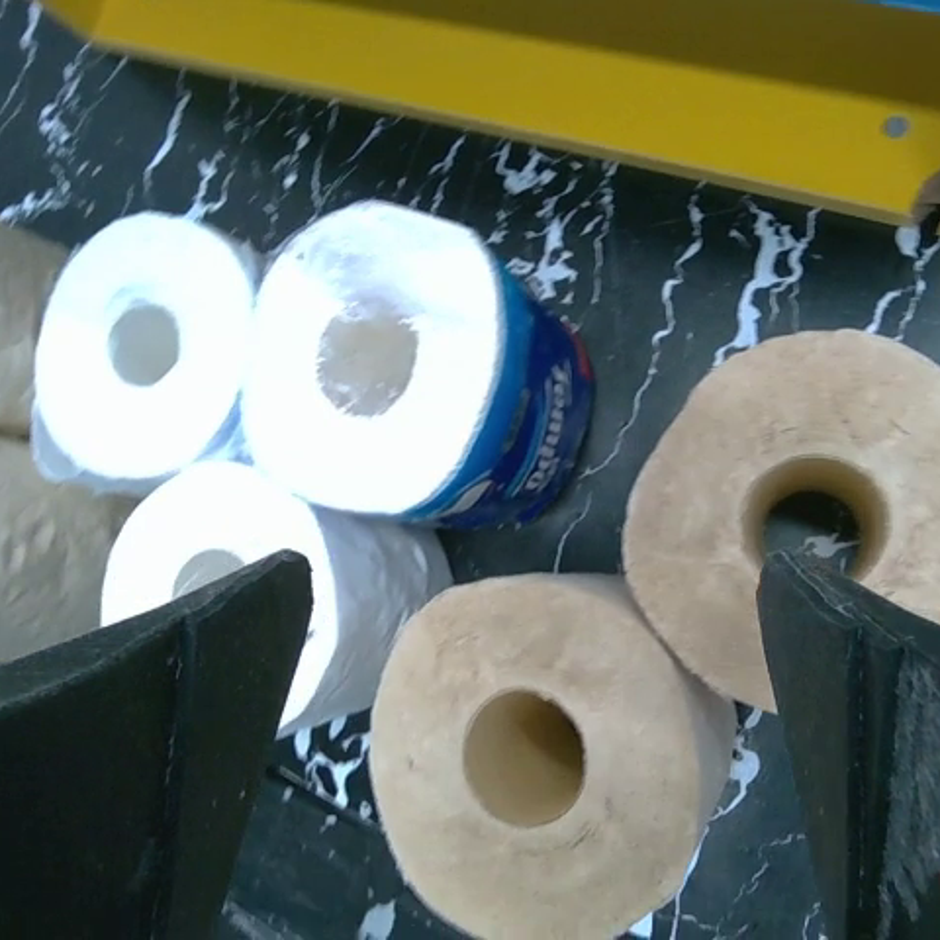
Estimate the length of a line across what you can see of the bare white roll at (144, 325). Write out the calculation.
True size ≈ 11.1 cm
Endpoints: (129, 490), (155, 215)
Apparent size = √((155 - 129)² + (490 - 215)²) = 276 px
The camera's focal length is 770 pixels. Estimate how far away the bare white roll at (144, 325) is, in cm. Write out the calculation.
Distance = focal length × true size / apparent size = 770 × 11.1 / 276 = 31.0 cm
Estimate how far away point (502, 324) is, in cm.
25.0
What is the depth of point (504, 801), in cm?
24.2
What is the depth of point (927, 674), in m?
0.084
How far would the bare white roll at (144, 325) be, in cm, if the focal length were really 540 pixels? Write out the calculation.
Distance = focal length × true size / apparent size = 540 × 11.1 / 276 = 21.7 cm
